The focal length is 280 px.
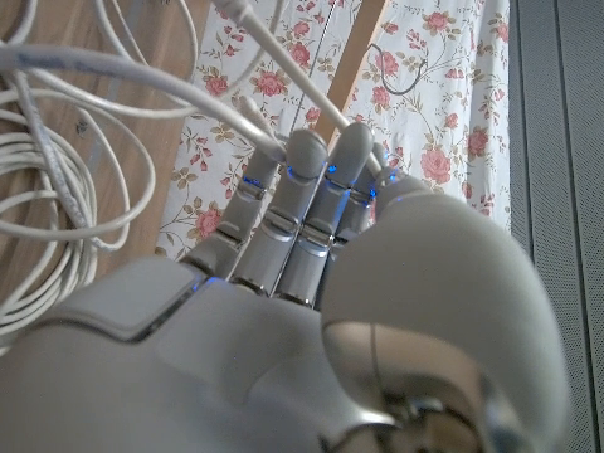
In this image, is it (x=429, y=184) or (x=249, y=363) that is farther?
(x=429, y=184)

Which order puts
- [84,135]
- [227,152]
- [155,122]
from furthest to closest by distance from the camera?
[227,152] → [155,122] → [84,135]

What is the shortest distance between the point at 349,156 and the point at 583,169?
1656 millimetres

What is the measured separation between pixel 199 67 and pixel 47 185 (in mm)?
512

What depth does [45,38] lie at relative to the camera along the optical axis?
21.0 centimetres

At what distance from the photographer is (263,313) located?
0.07 meters

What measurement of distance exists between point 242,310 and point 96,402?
31mm

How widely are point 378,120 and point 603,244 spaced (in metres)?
1.13

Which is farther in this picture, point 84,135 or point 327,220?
point 84,135

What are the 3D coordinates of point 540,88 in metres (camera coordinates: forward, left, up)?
(1.488, -1.249, 0.664)

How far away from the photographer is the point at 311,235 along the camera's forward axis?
119 millimetres

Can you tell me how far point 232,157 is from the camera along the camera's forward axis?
615 millimetres

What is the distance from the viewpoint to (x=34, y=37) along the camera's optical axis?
201 millimetres

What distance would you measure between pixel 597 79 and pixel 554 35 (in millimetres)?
383

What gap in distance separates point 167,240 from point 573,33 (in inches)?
78.53

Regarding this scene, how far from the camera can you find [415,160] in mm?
707

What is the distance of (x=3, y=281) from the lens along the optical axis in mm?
201

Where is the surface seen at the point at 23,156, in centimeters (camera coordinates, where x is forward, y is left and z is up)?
(19.1, 18.9, 4.3)

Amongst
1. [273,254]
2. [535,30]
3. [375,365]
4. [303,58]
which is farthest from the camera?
[535,30]

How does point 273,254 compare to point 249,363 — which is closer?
point 249,363

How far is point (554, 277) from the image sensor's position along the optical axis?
1255 mm

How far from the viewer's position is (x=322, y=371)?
6.1cm

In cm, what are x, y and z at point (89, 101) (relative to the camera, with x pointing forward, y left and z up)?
(25.2, 18.8, 10.2)
